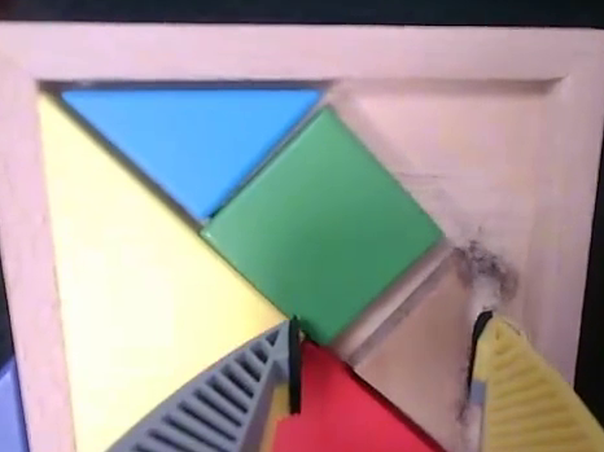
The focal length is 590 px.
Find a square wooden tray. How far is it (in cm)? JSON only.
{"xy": [290, 48], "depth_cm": 11.0}
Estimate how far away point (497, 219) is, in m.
0.128
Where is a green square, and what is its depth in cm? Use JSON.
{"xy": [323, 226], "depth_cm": 11.8}
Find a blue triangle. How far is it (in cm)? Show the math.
Pixel: (192, 127)
Endpoints: (191, 87), (191, 215)
Apparent size = 215 - 87 = 128 px
Actual size ≈ 2.5 cm
Distance from the camera = focal length · actual size / apparent size = 590 · 2.5 / 128 = 11.5 cm
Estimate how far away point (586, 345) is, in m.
0.139
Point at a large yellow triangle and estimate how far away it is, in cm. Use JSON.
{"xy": [135, 282], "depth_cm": 12.0}
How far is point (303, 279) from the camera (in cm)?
12.0
